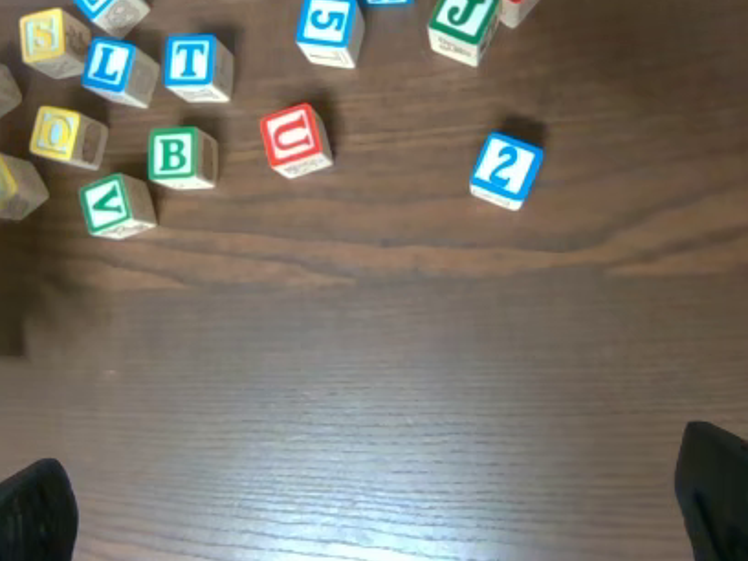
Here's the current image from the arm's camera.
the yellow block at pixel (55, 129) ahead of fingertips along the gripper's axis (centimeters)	29.0
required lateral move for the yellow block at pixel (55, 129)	left
